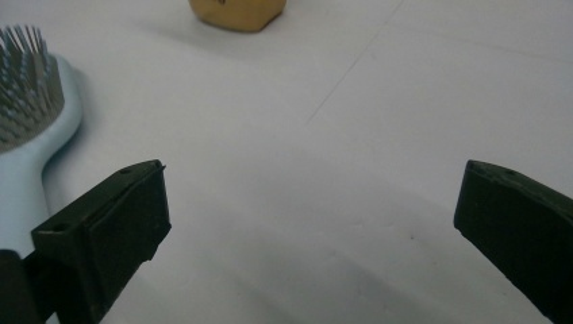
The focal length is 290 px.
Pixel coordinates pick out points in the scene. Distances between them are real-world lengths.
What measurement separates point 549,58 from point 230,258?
0.808ft

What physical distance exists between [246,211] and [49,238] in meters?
0.09

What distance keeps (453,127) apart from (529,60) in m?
0.10

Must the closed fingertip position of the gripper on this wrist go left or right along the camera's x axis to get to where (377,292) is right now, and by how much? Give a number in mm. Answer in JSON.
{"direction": "right", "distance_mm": 28}

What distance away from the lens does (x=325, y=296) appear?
0.384 ft

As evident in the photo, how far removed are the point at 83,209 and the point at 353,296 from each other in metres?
0.10

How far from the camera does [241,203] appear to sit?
14.5cm

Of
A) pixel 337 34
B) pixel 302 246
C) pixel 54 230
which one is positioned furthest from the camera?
pixel 337 34

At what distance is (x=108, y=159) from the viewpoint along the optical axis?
0.549 feet

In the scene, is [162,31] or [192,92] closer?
[192,92]

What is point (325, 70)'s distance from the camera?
208 mm

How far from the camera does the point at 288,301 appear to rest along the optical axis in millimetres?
117

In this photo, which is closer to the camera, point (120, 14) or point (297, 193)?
point (297, 193)

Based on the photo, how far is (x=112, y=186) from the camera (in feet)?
0.23

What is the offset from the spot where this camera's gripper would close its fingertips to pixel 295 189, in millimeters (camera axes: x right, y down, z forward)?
(-4, 8, 36)

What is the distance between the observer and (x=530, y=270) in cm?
6.8

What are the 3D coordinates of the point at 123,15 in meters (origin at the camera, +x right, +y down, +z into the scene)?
(-0.156, -0.140, 0.279)

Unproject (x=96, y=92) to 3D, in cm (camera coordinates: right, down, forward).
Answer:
(-13.4, -4.9, 20.7)

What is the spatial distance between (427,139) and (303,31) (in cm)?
14.0

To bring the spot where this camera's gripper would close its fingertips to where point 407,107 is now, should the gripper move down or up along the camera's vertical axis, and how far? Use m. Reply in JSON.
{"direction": "up", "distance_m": 0.040}

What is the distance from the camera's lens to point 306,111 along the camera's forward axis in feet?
0.60

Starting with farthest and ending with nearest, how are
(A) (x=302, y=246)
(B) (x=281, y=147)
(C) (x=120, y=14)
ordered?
(C) (x=120, y=14), (B) (x=281, y=147), (A) (x=302, y=246)

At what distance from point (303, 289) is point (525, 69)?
8.14 inches

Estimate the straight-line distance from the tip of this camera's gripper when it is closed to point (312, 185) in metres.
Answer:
0.04

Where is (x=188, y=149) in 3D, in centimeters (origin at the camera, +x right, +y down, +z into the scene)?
(-5.6, -0.7, 16.9)

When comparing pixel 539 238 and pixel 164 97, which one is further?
pixel 164 97

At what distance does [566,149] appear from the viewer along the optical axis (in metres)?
0.15
